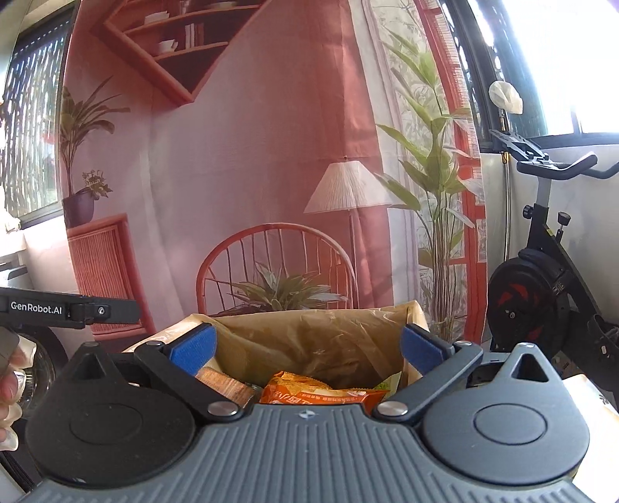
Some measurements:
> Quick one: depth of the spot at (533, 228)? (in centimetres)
84.9 cm
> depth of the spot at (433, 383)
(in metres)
0.065 m
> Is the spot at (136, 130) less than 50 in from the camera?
yep
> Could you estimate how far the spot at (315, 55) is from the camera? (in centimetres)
63.4 cm
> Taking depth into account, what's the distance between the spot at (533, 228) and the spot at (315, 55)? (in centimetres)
96.5 cm
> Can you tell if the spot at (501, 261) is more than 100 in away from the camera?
nope
